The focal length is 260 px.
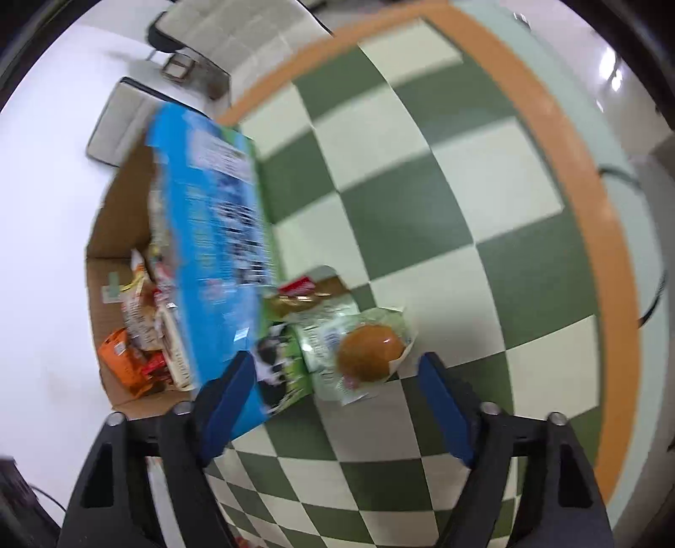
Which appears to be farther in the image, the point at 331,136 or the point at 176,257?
the point at 331,136

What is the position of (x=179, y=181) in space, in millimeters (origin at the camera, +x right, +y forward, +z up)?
(-101, 136, 67)

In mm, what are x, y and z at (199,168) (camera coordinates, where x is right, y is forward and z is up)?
(-97, 153, 84)

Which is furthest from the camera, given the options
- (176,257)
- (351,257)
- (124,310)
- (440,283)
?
(124,310)

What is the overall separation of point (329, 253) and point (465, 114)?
156 mm

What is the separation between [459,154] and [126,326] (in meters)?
0.47

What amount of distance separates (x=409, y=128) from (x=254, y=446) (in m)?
0.36

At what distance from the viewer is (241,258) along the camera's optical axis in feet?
0.56

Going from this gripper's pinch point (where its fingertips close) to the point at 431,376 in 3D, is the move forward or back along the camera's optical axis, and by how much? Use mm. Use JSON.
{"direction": "back", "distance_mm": 38}

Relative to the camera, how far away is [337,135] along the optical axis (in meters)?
0.20

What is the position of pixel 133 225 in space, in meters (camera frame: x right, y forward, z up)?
(-0.264, 0.257, 0.079)

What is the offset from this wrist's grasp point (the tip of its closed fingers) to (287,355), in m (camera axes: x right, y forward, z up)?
(-0.036, 0.056, -0.015)

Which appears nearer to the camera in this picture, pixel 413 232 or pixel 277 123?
pixel 413 232

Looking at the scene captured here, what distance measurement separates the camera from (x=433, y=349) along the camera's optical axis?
6.62 inches

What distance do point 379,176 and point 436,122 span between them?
6.5 centimetres

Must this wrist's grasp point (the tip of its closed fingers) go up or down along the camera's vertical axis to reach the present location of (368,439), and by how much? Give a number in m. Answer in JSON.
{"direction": "down", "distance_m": 0.092}

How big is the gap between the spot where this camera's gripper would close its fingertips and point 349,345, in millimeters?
47

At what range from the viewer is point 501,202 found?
5.61 inches

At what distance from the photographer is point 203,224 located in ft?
0.49

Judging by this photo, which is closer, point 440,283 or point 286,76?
point 440,283

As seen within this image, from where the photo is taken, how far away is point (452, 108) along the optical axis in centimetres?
15.1

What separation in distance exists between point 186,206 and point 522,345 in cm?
23.5

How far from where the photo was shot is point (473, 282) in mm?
155

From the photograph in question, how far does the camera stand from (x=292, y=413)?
22.7 cm

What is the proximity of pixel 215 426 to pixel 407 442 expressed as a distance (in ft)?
0.54

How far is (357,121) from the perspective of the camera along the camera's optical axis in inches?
7.36

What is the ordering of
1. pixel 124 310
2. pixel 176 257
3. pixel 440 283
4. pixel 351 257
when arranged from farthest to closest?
pixel 124 310 → pixel 351 257 → pixel 440 283 → pixel 176 257
